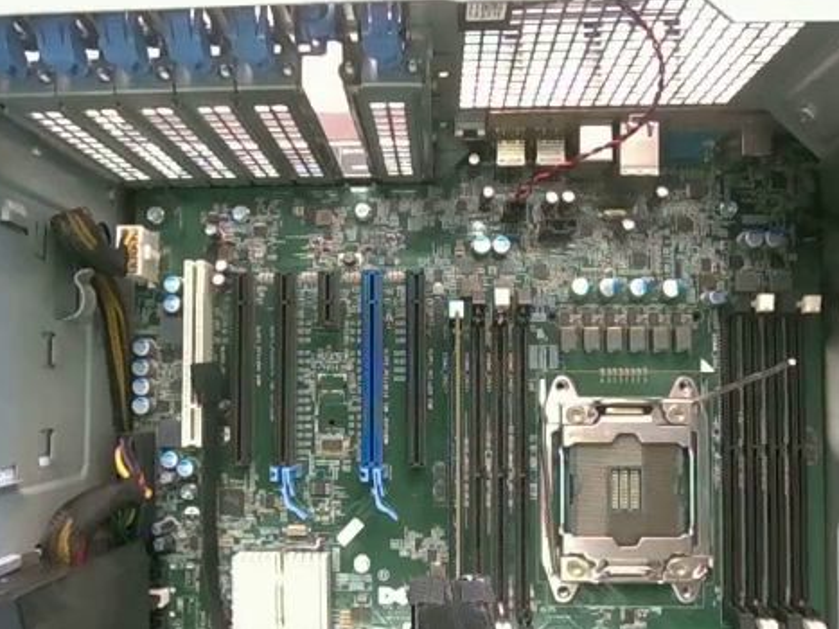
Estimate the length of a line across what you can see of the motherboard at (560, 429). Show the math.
Real size ≈ 30.6 cm
Edges: (157, 436), (820, 425)
Apparent size = √((820 - 157)² + (436 - 425)²) = 663 px
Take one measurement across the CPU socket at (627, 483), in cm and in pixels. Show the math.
Real size ≈ 8.3 cm
Edges: (627, 398), (627, 581)
Apparent size = 581 - 398 = 183 px
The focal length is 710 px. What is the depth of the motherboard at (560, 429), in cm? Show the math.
Depth = focal length · real size / apparent size = 710 · 30.6 / 663 = 32.8 cm
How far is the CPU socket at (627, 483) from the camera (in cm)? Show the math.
Depth = focal length · real size / apparent size = 710 · 8.3 / 183 = 32.2 cm
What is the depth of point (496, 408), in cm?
32.5
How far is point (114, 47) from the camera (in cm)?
21.8
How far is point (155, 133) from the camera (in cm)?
27.0
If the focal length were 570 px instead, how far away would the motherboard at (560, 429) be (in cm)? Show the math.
Depth = focal length · real size / apparent size = 570 · 30.6 / 663 = 26.3 cm
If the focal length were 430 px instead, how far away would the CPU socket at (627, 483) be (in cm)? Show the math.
Depth = focal length · real size / apparent size = 430 · 8.3 / 183 = 19.5 cm
